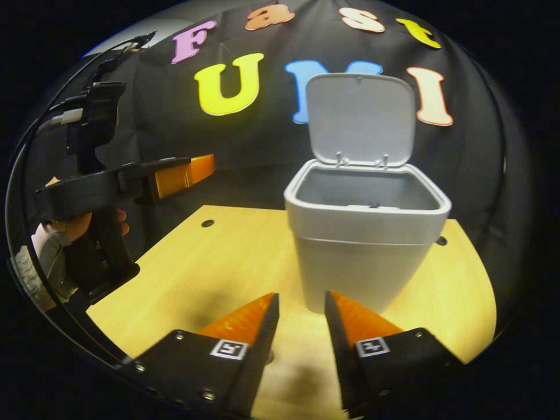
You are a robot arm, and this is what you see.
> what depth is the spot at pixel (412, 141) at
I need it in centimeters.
I'd say 25.7cm.
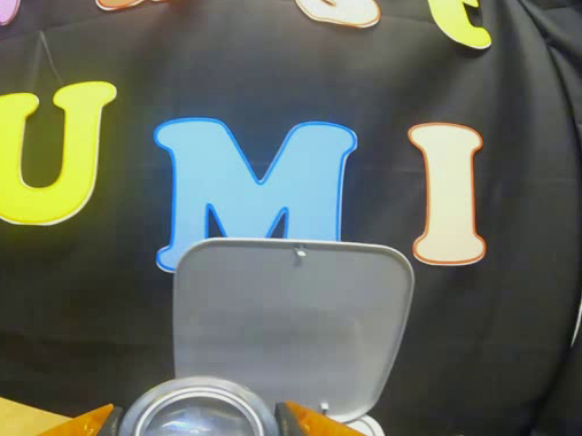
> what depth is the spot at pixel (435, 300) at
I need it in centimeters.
I'd say 62.6cm.
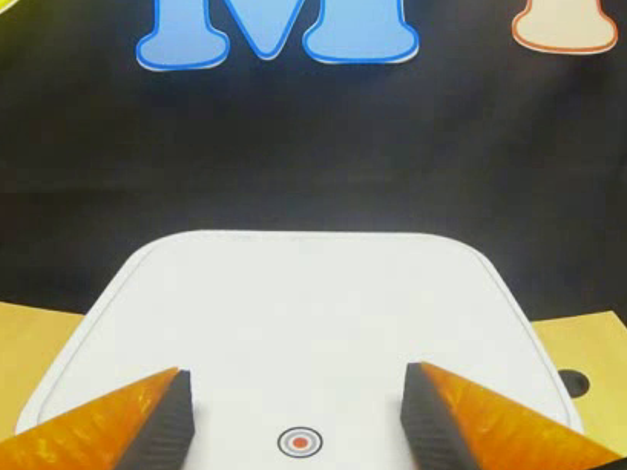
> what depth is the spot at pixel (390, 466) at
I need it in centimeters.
I'd say 13.8cm.
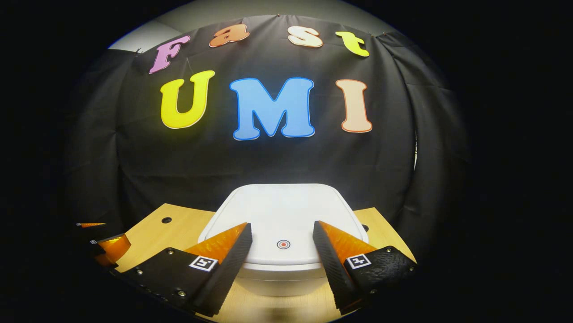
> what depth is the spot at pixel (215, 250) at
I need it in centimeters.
I'd say 8.5cm.
